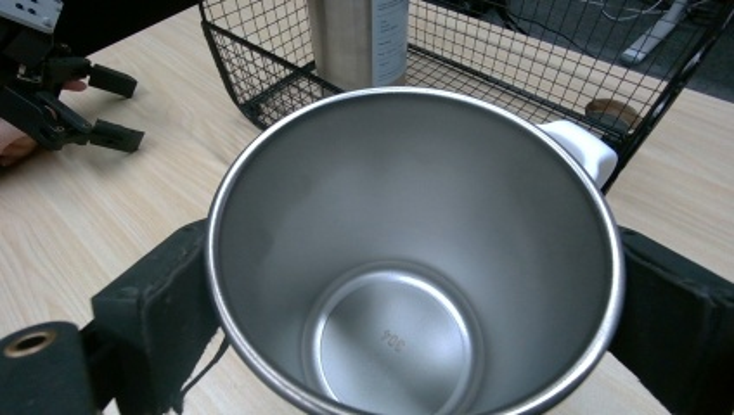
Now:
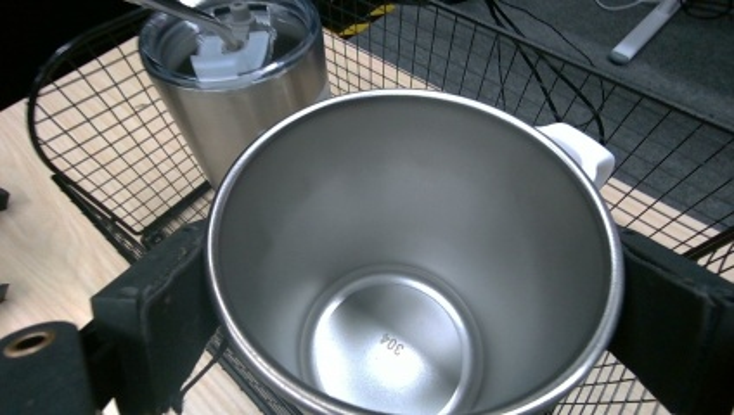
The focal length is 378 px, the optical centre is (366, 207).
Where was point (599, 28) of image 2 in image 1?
[609, 36]
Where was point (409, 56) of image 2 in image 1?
hidden
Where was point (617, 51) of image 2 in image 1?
[626, 53]
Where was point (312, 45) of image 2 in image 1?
out of view
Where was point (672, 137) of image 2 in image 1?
hidden
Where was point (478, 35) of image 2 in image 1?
hidden
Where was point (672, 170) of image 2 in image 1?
hidden
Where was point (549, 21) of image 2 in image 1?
[560, 31]
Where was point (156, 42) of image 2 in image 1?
out of view
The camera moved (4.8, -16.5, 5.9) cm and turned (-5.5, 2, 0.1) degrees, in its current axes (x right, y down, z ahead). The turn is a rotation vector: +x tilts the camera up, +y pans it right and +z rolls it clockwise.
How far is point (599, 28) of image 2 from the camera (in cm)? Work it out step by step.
Same point in image 1: (609, 36)
Lens distortion: small
Corrected for the turn = (609, 36) rotated by (5.5, -2, -0.1) degrees = (602, -6)
Parallax in y = -6 - 28 = -34 px
Pixels from centre = -6 - 207 = -213 px
Depth = (focal length * move down - pixels from centre * move ahead) / parallax = (378 * (-16.5) - (-213) * 5.9) / (-34) = (-6237 - (-1256.7)) / (-34) = -4980.3 / (-34) = 146.5 cm
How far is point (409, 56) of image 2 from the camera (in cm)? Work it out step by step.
Same point in image 1: hidden, so can't triangulate
Depth: about 141.4 cm
